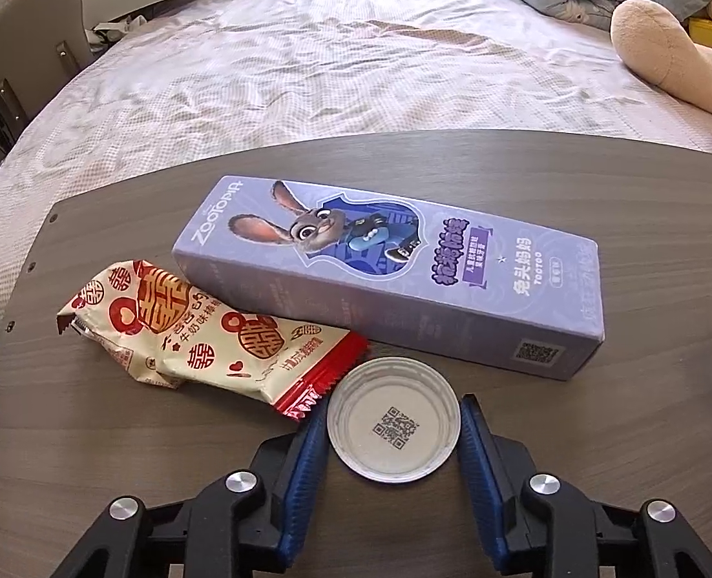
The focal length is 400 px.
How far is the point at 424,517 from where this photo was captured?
10.4cm

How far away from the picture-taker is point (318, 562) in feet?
0.323

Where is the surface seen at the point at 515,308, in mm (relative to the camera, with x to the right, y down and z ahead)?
(46, 5, 110)

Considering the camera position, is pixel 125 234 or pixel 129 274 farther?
pixel 125 234

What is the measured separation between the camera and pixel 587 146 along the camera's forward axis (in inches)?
8.38

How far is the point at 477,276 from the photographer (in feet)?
0.384

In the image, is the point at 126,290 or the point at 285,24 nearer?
the point at 126,290

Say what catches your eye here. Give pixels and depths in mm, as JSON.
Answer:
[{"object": "purple toothpaste box", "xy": [390, 271], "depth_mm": 120}, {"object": "red-and-cream snack wrapper", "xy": [209, 332], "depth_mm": 126}, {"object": "white round lid", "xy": [393, 421], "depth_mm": 114}, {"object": "wooden table", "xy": [616, 239], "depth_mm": 165}, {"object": "bed", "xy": [325, 64], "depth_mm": 521}]

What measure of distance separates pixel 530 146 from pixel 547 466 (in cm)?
18.2

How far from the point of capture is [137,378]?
5.17 inches

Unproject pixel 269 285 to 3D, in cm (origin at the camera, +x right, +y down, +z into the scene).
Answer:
(-2.9, -0.1, 13.1)

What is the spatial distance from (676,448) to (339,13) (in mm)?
919

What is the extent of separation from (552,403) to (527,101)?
457 millimetres

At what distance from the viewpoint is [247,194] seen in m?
0.146

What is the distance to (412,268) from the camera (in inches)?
4.74

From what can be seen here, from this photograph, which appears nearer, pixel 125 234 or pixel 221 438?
pixel 221 438

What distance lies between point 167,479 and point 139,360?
0.143 ft

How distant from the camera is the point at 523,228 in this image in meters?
0.128
